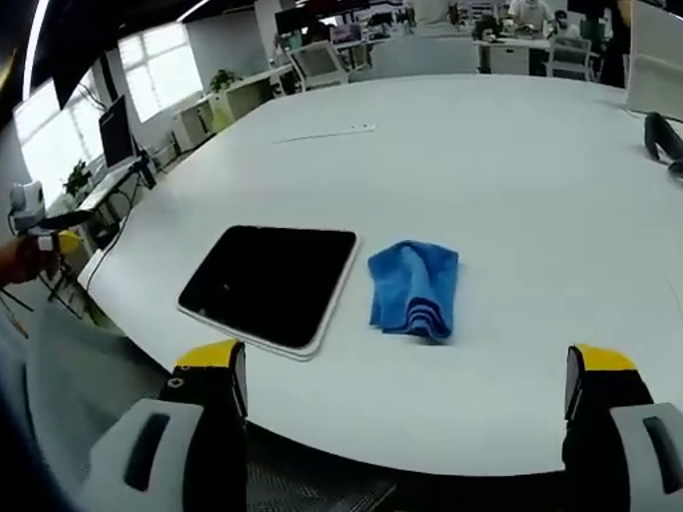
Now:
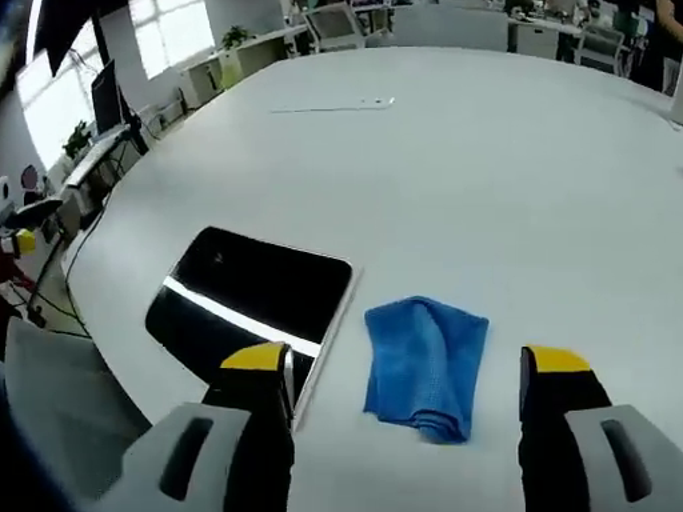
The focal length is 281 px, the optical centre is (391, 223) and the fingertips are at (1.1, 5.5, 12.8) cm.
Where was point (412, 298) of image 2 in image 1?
[401, 242]
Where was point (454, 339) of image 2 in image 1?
[433, 266]
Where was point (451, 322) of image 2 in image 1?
[430, 254]
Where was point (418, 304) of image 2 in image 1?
[405, 246]
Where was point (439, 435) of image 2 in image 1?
[428, 329]
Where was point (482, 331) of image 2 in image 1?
[454, 260]
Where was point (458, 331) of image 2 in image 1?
[435, 260]
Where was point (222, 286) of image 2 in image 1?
[246, 266]
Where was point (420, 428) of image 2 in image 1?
[414, 333]
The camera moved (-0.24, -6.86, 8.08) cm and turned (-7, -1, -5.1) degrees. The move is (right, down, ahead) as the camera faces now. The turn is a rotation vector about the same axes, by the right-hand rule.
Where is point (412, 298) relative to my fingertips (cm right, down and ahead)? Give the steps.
In image 1: (401, 242)
Lens distortion: small
Corrected for the turn = (401, 242) rotated by (7, 1, 5.1) degrees = (406, 209)
Shift in y = 209 − 298 = -89 px
Pixels from centre = 209 − 223 = -14 px
Depth = (focal length × move down − pixels from centre × move ahead) ÷ shift = (281 × (-6.86) − (-14) × 8.08) ÷ (-89) = (-1927.66 − (-113.12)) ÷ (-89) = -1814.54 ÷ (-89) = 20.4 cm
Right of the camera = (x − centre x) × depth ÷ focal length = (412 − 391) × 20.4 ÷ 281 = 1.5 cm
Down from the camera = (y − centre y) × depth ÷ focal length = (298 − 223) × 20.4 ÷ 281 = 5.4 cm
Offset = (right, down, depth) − fingertips = (1.5, 5.4, 20.4) − (1.1, 5.5, 12.8) = (0.4, -0.1, 7.6) cm
Between the fingers? no
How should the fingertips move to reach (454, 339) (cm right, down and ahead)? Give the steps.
In image 1: (433, 266)
Lens distortion: too large to triangulate
Depth ≈ 18.1 cm
Right of the camera ≈ 4.4 cm
Down from the camera ≈ 8.1 cm
Offset = (right, down, depth) − fingertips = (4.4, 8.1, 18.1) − (1.1, 5.5, 12.8) = (3.3, 2.6, 5.3) cm
Between the fingers? no
